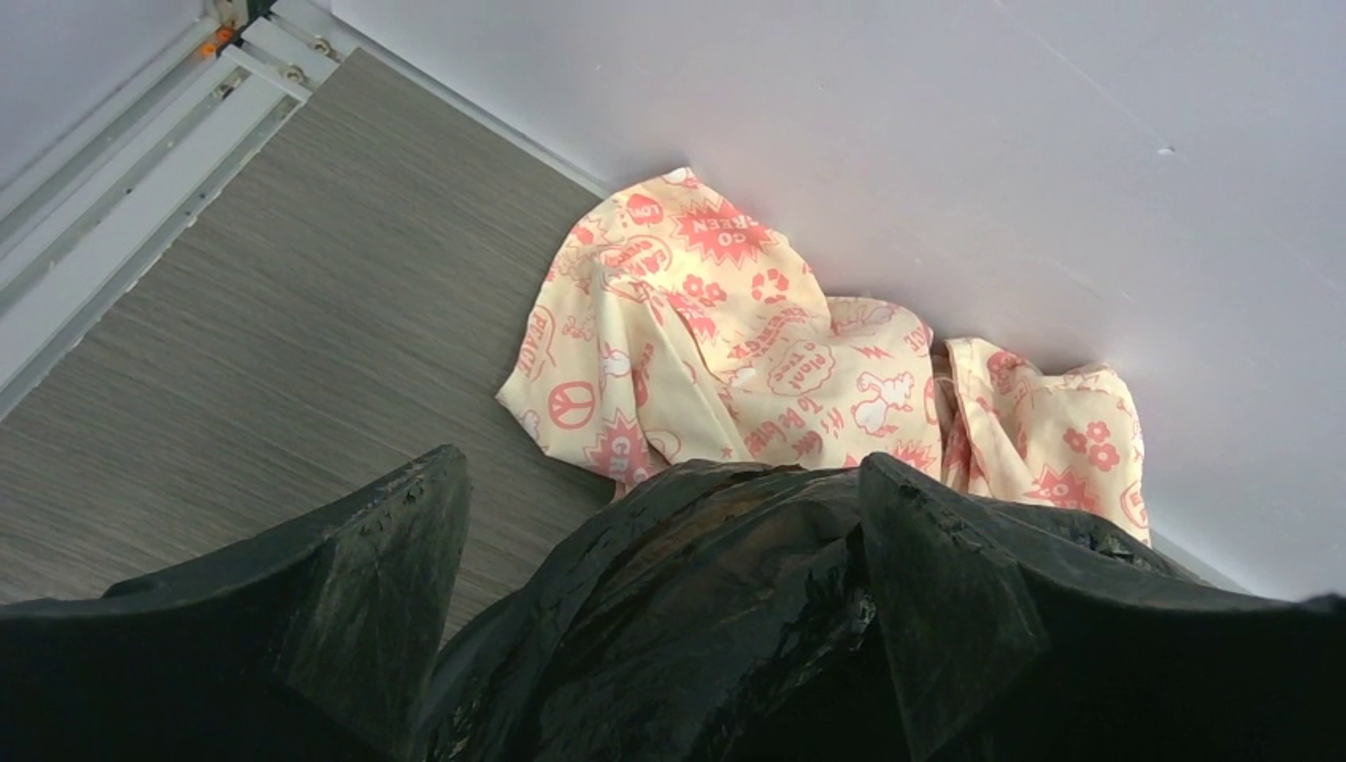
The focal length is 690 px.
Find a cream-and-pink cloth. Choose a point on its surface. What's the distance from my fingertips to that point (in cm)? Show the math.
Where the fingertips would meet: at (661, 467), depth: about 14.9 cm
Cream-and-pink cloth: at (694, 357), depth: about 39.3 cm
Forward = object depth - fingertip depth = 39.3 - 14.9 = 24.4 cm
Right of the fingertips: about 1.5 cm
Down from the fingertips: about -3.3 cm
Distance = sqrt(forward^2 + right^2 + down^2) = sqrt(24.4^2 + 1.5^2 + (-3.3)^2) = 24.7 cm
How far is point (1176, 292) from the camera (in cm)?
41.2
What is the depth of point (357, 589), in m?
0.096
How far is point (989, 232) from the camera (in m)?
0.420
